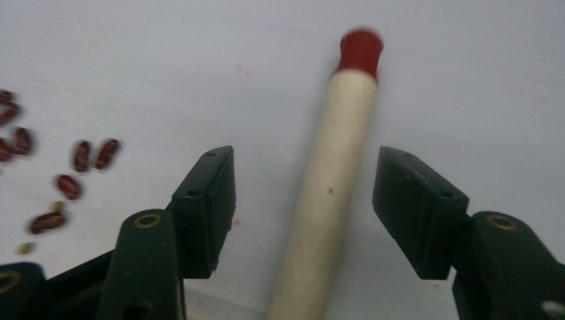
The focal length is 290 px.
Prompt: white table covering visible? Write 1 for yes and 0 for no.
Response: 1

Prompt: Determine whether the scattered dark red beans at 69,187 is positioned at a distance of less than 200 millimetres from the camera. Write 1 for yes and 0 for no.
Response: 1

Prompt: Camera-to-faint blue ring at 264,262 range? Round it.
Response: faint blue ring not visible

